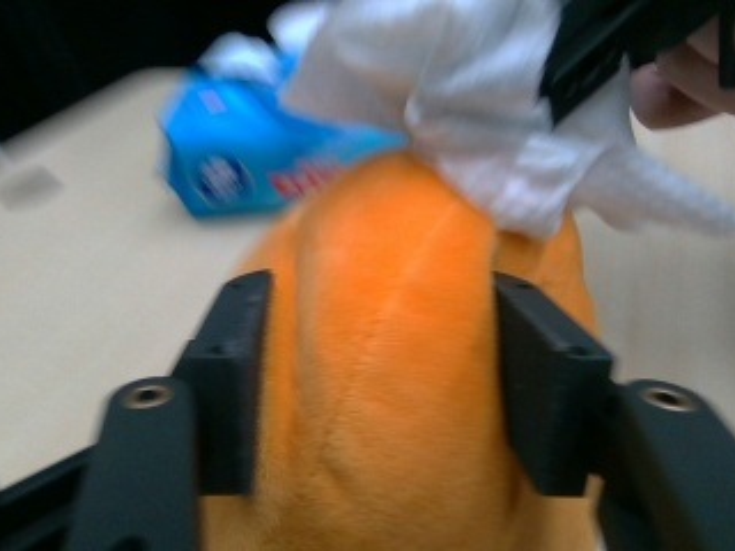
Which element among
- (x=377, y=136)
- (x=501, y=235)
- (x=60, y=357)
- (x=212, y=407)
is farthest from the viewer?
(x=377, y=136)

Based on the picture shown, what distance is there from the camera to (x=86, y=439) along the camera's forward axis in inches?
7.99

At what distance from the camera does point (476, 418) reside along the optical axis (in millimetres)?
82

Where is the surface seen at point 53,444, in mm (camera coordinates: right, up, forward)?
(-135, -73, 204)

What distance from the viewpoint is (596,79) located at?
0.111 m

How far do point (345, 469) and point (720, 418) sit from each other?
4.9cm

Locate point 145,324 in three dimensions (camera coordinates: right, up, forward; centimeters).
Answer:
(-11.7, -2.6, 25.4)

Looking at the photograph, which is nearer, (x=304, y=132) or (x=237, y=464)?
(x=237, y=464)

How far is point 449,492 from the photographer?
0.076 meters

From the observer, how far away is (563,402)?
7.3 cm

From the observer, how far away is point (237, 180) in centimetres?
29.7

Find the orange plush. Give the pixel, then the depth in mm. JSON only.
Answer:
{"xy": [393, 379], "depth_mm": 79}

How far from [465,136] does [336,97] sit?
3.1 cm

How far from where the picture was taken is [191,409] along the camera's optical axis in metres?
0.063

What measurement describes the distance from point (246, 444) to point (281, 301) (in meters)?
0.030

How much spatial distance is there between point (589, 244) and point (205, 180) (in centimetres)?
22.0

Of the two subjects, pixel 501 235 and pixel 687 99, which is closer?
pixel 501 235

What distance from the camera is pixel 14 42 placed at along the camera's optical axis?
1631mm
